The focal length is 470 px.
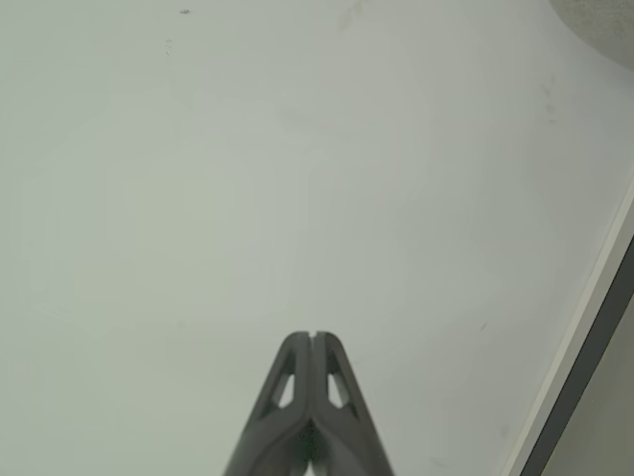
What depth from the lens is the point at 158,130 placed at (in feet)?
1.528

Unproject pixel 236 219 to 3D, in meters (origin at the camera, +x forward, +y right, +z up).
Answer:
(0.507, -0.086, 0.019)

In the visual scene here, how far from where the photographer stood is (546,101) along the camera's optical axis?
499 millimetres

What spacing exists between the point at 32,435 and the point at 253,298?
34.1cm

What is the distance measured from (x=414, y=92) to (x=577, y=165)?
205 mm

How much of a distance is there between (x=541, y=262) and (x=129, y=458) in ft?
1.926

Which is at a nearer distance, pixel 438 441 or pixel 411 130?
pixel 411 130

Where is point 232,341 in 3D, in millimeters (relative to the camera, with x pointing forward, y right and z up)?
(555, -101, -124)

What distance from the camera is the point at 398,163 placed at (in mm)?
521

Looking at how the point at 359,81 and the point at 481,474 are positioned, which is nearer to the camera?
the point at 359,81

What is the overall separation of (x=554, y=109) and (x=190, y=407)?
54.3 cm

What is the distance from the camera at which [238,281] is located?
1.740ft

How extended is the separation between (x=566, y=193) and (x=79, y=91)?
521 mm

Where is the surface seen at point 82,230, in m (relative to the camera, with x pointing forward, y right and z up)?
(0.489, -0.243, 0.007)

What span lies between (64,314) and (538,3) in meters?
0.582

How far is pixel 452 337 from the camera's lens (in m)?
0.598

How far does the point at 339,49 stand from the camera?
0.473 metres

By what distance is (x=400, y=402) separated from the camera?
62.0cm

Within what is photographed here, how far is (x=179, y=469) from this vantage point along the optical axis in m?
0.617

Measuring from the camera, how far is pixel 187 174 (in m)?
0.484
